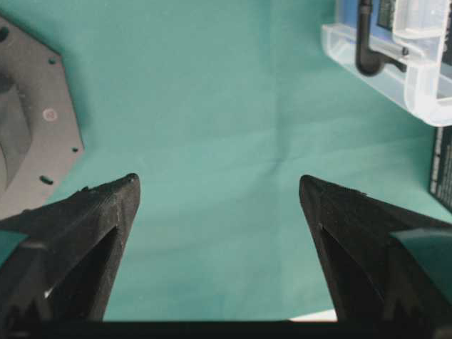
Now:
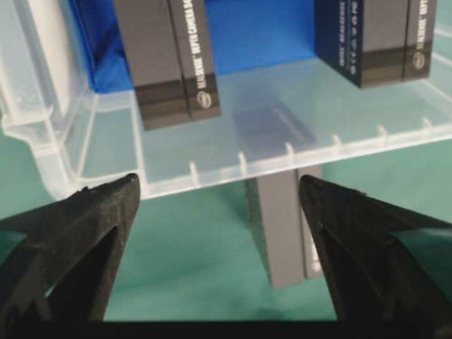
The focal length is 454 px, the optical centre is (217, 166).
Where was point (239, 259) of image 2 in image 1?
hidden
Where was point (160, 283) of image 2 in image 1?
hidden
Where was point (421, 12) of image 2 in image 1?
out of view
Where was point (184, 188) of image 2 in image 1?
out of view
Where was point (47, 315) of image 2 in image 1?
on the gripper
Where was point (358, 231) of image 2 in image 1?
on the gripper
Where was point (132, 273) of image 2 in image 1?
hidden
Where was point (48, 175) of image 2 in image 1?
[420, 90]
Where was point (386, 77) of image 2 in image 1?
out of view
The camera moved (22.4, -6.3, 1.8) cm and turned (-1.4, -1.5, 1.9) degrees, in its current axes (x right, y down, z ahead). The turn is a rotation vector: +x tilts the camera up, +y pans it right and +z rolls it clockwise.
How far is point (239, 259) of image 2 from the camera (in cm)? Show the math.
In image 1: hidden, so can't triangulate
Depth: about 51.9 cm
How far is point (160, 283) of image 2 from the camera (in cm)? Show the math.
In image 1: hidden, so can't triangulate
Depth: about 51.4 cm
